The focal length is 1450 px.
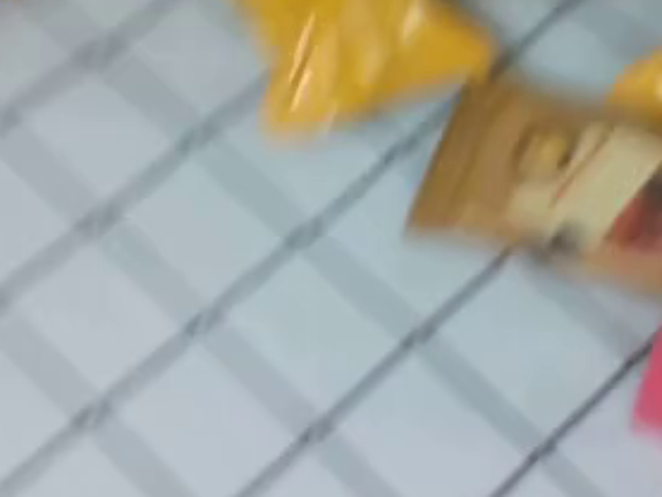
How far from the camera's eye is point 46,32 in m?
0.47

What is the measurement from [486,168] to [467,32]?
46mm

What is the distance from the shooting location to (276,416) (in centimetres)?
41.3

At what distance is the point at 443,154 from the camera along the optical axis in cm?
42.7

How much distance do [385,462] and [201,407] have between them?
54mm

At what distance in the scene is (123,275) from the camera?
1.424 ft

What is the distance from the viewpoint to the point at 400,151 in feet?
1.44

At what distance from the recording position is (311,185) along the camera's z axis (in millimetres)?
438

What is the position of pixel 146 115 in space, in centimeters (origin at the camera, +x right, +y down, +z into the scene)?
(-5.6, -4.1, 45.3)

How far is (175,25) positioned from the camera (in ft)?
1.52

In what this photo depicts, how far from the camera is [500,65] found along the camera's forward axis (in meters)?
0.45

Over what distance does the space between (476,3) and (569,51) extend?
35 mm

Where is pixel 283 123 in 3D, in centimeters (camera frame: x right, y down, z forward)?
(-1.5, -3.8, 44.3)

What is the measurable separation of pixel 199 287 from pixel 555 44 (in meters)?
0.13

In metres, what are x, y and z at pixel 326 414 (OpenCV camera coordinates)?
(-0.001, 0.046, 0.412)

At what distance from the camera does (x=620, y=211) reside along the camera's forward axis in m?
0.41

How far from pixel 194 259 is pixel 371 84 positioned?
0.07 m

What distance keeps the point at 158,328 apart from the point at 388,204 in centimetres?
7.5
